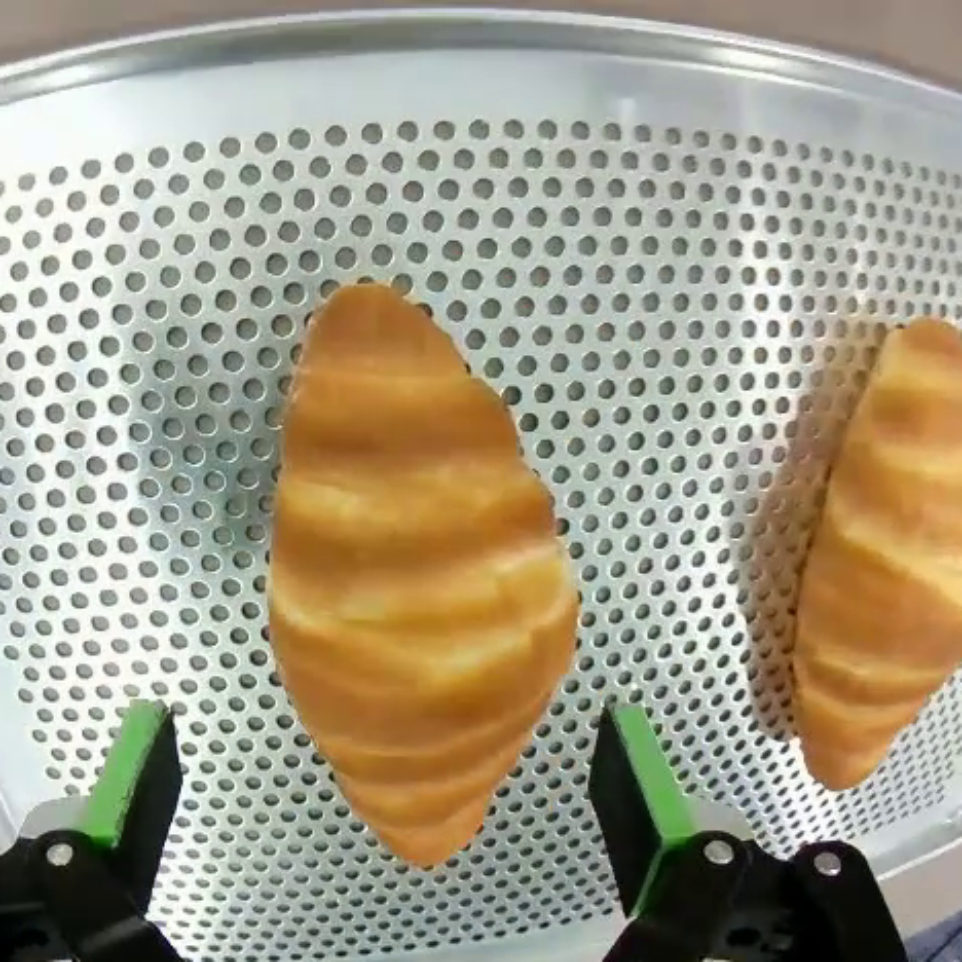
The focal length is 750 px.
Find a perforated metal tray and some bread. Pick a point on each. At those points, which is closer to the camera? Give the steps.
Perforated metal tray: pixel (669, 231), depth ≈ 16.5 cm
Bread: pixel (422, 595), depth ≈ 14.2 cm
Compare the depths: 14.2 < 16.5
Closer to the camera: bread
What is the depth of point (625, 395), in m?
0.178
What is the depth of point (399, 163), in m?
0.157
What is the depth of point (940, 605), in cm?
15.3
